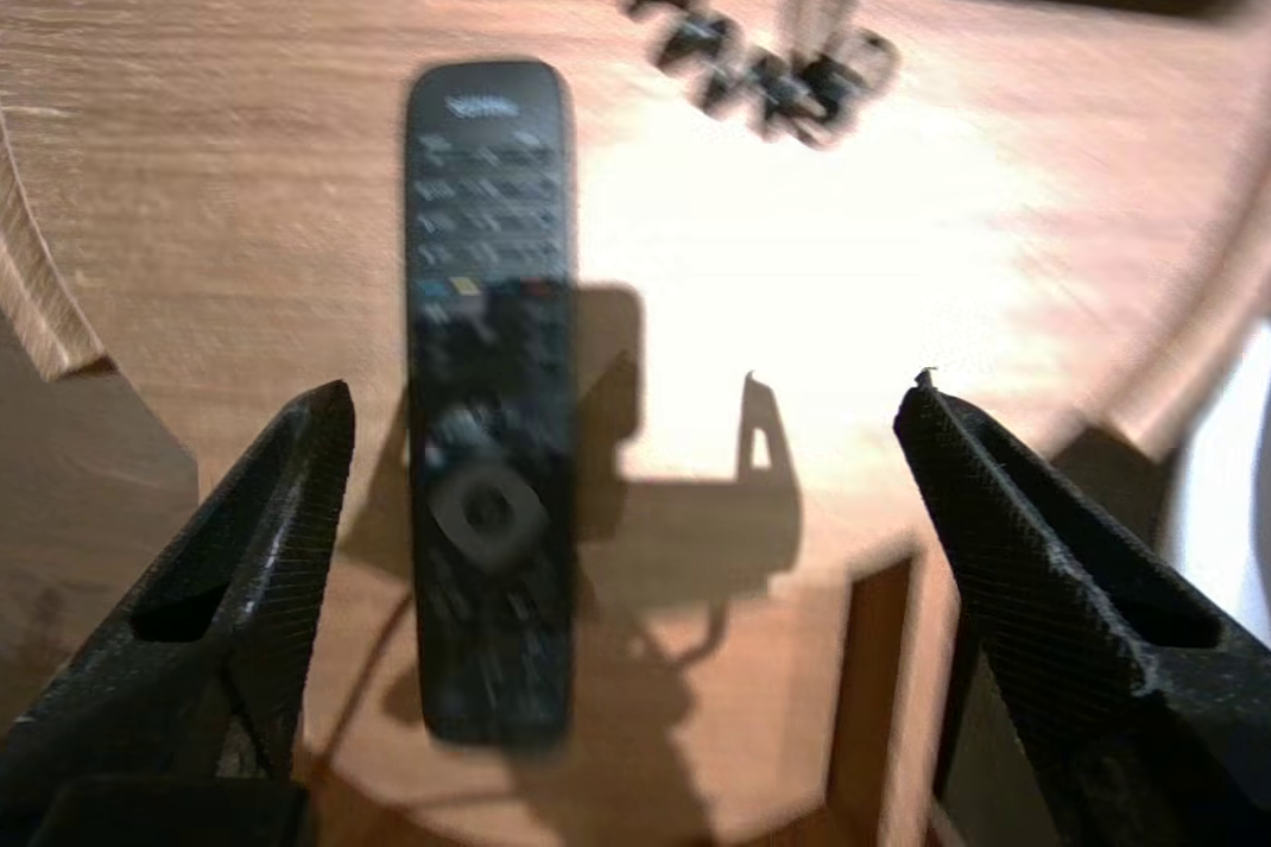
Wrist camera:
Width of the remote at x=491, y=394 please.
Approximately 1.9 inches
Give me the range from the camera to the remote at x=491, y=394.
Approximately 8.4 inches
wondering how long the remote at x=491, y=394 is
Approximately 7.6 inches
